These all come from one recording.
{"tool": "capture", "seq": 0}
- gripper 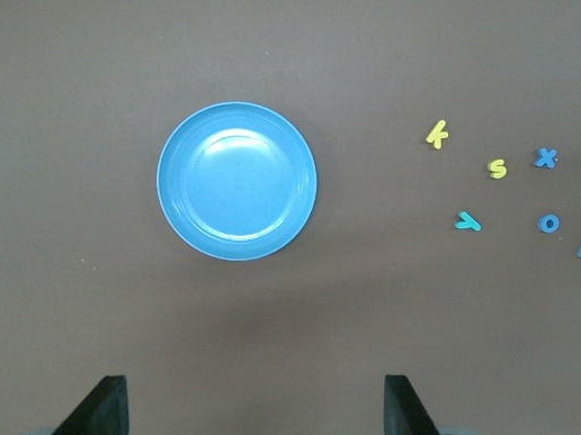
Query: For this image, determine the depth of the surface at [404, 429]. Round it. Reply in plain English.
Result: Looks like 0.12 m.
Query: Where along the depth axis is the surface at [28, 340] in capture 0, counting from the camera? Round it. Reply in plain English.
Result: That's 0.58 m.
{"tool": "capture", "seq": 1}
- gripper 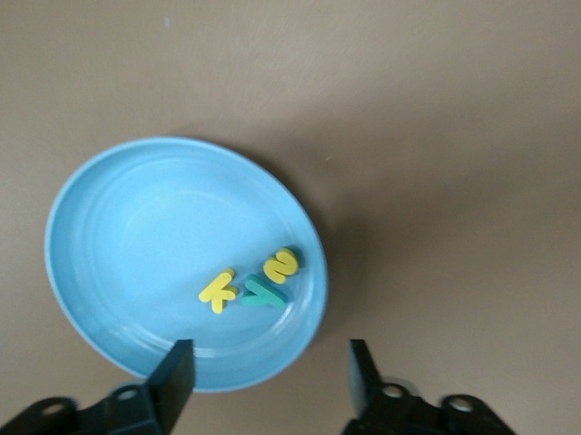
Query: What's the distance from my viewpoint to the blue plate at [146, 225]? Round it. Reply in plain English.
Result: It's 0.25 m away.
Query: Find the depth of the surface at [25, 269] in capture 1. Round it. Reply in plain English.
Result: About 0.27 m from the camera.
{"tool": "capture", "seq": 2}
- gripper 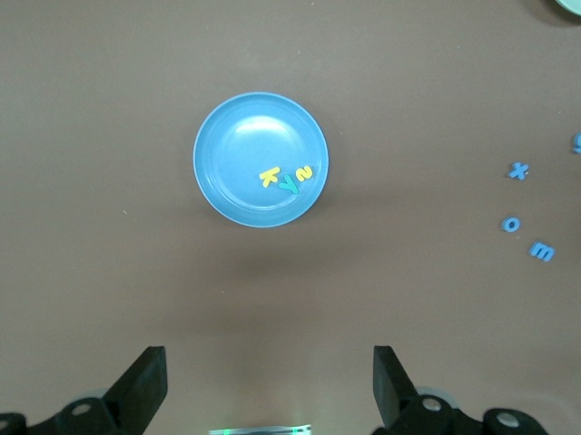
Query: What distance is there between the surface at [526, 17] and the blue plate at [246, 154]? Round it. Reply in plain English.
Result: Estimated: 0.45 m.
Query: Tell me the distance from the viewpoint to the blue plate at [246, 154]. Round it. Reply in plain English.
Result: Its depth is about 0.53 m.
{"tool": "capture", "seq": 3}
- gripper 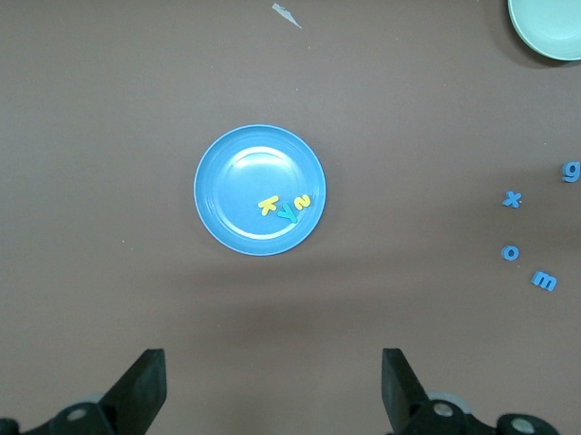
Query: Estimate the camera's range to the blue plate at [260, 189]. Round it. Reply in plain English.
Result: 0.57 m.
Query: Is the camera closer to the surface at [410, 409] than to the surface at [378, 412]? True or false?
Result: True
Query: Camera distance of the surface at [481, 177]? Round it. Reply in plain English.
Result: 0.58 m or so.
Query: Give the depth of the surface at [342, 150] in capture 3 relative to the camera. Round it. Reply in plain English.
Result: Around 0.58 m.
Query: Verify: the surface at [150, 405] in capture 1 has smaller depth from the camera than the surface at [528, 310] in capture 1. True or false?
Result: True
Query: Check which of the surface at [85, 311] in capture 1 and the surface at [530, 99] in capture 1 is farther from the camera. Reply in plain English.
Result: I think the surface at [85, 311] in capture 1.
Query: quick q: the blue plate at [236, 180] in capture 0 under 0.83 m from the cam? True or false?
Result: True
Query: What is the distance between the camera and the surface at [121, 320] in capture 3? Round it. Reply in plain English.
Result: Depth: 0.60 m.
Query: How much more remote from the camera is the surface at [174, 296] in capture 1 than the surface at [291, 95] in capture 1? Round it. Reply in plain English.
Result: The surface at [174, 296] in capture 1 is 0.05 m farther back.
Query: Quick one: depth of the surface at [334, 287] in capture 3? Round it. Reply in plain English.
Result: Depth: 0.60 m.
